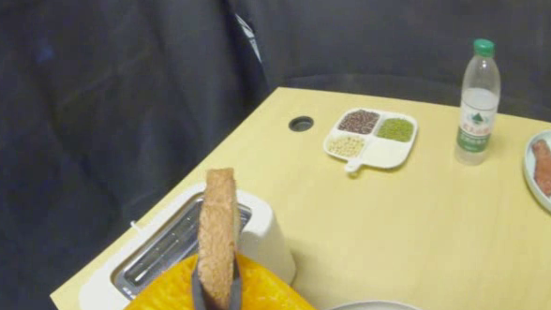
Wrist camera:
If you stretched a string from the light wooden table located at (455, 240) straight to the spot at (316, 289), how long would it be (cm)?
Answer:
20.8 cm.
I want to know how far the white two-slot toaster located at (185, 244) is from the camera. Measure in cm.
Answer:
27.3 cm.
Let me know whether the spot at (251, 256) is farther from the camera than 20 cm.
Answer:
Yes.
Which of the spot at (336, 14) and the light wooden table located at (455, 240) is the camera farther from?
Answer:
The spot at (336, 14).
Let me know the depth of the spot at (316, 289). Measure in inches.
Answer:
14.2 in.
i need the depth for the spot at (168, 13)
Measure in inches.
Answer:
25.5 in.
